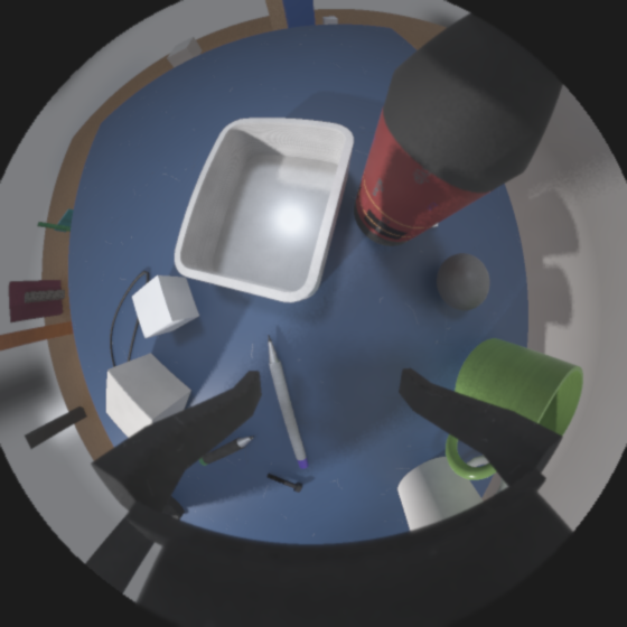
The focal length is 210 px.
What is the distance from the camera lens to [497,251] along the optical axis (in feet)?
0.43

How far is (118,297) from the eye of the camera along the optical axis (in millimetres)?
160

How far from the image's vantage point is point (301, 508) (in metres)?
0.17

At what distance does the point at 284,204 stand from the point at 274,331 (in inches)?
3.70

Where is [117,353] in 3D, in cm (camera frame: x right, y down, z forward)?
(-23.0, 4.6, 16.8)

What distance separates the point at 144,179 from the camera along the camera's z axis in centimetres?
14.5

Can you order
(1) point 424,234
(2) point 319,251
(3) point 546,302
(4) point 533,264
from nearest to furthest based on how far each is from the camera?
(2) point 319,251 < (1) point 424,234 < (3) point 546,302 < (4) point 533,264

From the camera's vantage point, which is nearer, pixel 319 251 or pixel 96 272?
pixel 319 251

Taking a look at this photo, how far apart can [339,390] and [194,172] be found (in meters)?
0.23

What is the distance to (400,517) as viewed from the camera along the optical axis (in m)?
0.17

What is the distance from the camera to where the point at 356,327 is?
14.7cm

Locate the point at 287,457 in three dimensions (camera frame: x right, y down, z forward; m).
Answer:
(-0.024, 0.133, 0.163)

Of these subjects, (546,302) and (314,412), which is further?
(546,302)

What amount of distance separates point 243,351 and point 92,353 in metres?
0.26

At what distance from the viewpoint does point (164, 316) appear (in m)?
0.12

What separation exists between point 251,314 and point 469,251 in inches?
7.17

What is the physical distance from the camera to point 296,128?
9.8 centimetres
